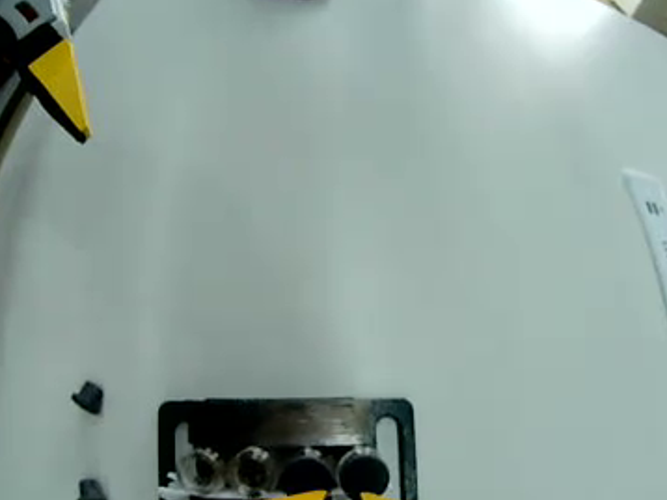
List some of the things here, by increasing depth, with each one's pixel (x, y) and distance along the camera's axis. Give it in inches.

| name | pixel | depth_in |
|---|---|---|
| black rubber stopper | [302, 472] | 5.5 |
| black rubber stopper | [356, 472] | 5.5 |
| black rubber stopper | [90, 396] | 7.5 |

